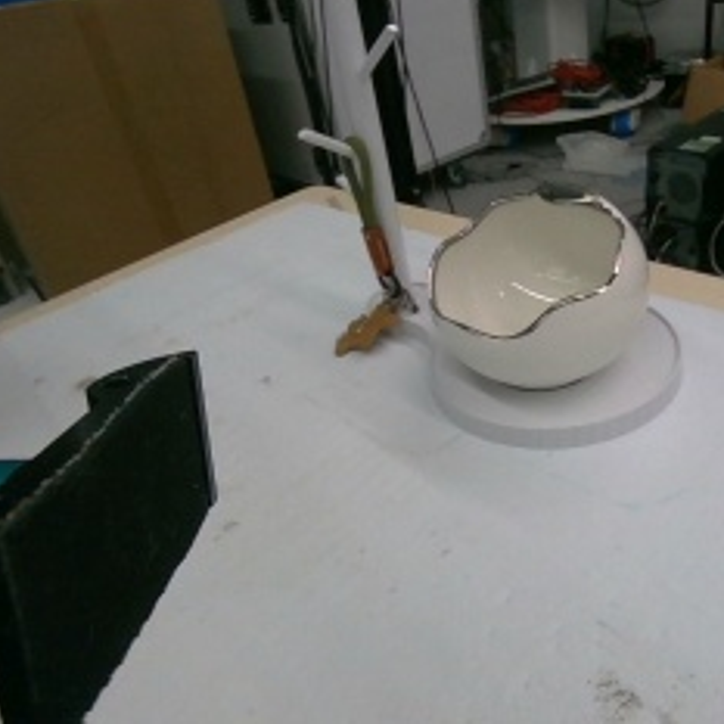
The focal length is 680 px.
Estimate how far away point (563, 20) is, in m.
3.11
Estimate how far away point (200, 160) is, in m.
2.01
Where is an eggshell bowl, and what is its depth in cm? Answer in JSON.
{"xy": [539, 274], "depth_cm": 44.5}
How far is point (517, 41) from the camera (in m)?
3.22
